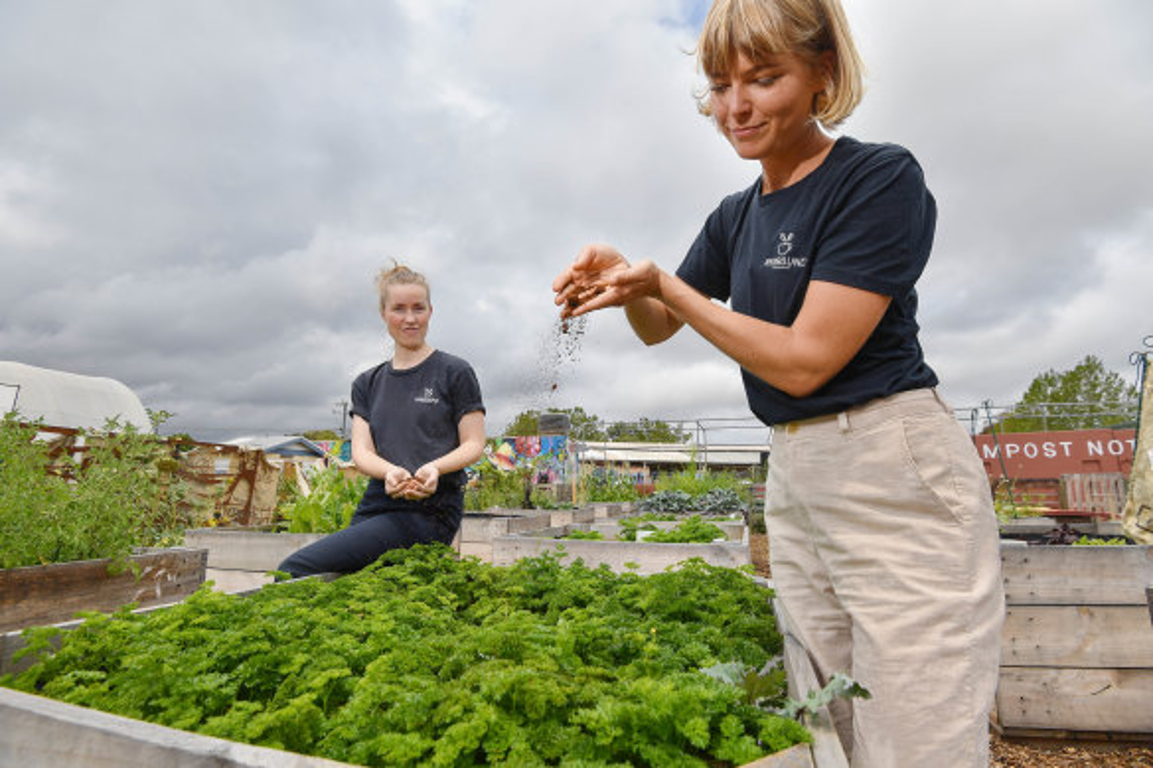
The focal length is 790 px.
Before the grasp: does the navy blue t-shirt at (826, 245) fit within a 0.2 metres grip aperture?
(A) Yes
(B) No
B
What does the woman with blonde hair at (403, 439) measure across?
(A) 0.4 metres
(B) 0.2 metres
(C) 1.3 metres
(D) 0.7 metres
A
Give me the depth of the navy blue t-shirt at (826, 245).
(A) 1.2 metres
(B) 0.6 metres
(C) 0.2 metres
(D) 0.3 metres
A
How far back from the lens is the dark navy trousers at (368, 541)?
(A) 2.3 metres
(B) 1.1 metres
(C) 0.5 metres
A
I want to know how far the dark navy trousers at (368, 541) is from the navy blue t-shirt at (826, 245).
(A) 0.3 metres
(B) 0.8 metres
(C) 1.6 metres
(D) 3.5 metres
C
